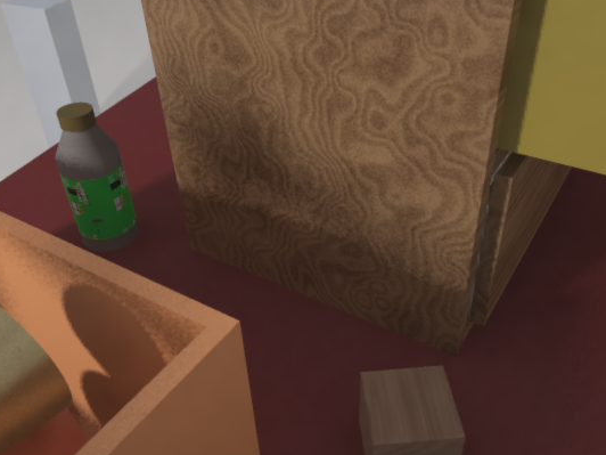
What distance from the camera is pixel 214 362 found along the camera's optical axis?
263 mm

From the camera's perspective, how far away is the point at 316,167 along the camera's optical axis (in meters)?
0.443

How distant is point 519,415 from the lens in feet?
1.385

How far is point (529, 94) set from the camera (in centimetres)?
35.5

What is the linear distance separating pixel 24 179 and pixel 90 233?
0.591ft

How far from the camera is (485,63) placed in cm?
33.4

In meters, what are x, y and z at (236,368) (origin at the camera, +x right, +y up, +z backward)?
(-0.031, -0.065, -0.281)

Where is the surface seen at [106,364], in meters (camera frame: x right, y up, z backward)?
(-0.113, -0.079, -0.356)

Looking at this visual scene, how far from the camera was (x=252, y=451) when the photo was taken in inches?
12.71

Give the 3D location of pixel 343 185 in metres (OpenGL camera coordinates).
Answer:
(0.029, 0.030, -0.438)

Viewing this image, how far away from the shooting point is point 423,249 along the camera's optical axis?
1.405 ft

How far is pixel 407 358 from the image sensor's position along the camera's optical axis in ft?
1.535

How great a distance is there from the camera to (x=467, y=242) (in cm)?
40.4
